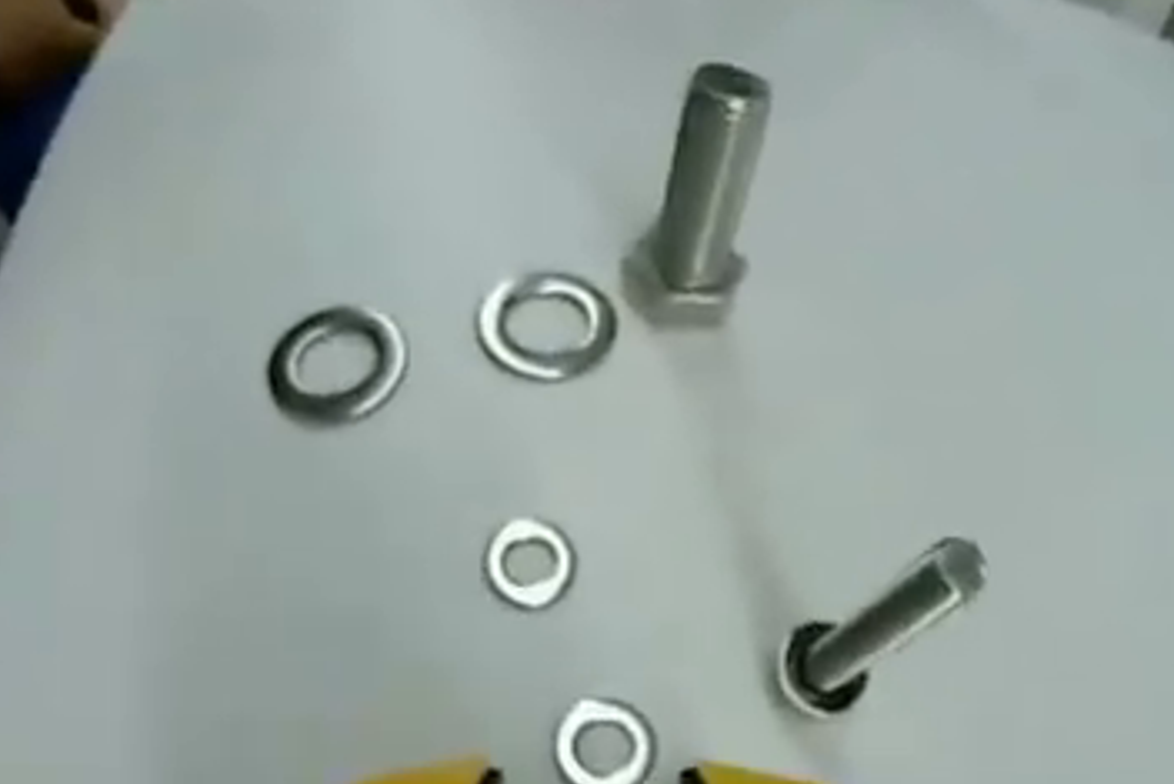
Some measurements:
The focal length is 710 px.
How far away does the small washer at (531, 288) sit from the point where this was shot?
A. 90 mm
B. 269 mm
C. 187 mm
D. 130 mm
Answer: C
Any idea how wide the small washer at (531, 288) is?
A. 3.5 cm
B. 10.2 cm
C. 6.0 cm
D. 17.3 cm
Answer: A
